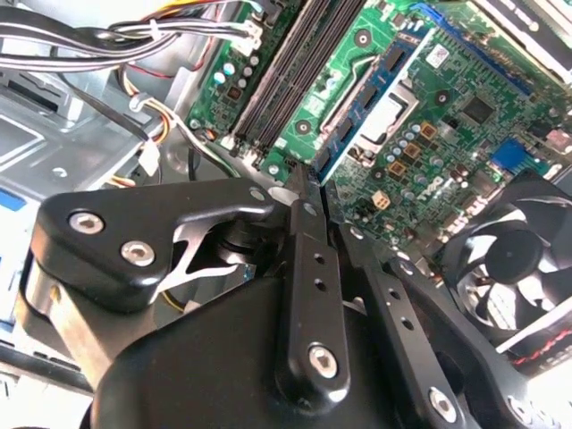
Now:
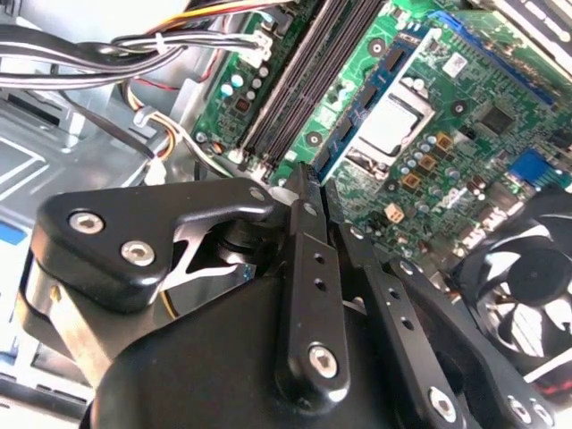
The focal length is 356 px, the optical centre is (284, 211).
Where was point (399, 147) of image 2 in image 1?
[385, 135]
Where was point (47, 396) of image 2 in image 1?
[44, 363]
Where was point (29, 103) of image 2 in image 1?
[28, 89]
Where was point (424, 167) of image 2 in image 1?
[409, 155]
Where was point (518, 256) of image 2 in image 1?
[495, 238]
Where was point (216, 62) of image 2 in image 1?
[209, 50]
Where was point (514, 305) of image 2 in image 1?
[491, 285]
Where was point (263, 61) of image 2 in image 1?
[253, 50]
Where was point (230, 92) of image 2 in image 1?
[222, 80]
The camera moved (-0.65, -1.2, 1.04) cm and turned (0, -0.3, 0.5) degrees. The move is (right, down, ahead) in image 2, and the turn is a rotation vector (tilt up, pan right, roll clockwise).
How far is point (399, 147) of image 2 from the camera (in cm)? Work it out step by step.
Same point in image 1: (385, 135)
Lens distortion: small
With the camera's turn undone = (385, 135) rotated by (0, 0.3, -0.5) degrees = (386, 134)
Parallax in x = 386 - 399 = -13 px
Pixels from centre = 386 - 284 = 102 px
Depth = (focal length × move right - pixels from centre × move ahead) / parallax = (356 × (-0.65) - 102 × 1.04) / (-13) = (-231.4 - 106.08) / (-13) = -337.48 / (-13) = 26.0 cm
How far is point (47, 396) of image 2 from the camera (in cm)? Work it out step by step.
Same point in image 1: (44, 363)
Lens distortion: small
With the camera's turn undone = (44, 363) rotated by (0, 0.3, -0.5) degrees = (48, 365)
Parallax in y = 365 - 396 = -31 px
Pixels from centre = 365 - 211 = 154 px
Depth = (focal length × move down - pixels from centre × move ahead) / parallax = (356 × (-1.2) - 154 × 1.04) / (-31) = (-427.2 - 160.16) / (-31) = -587.36 / (-31) = 18.9 cm
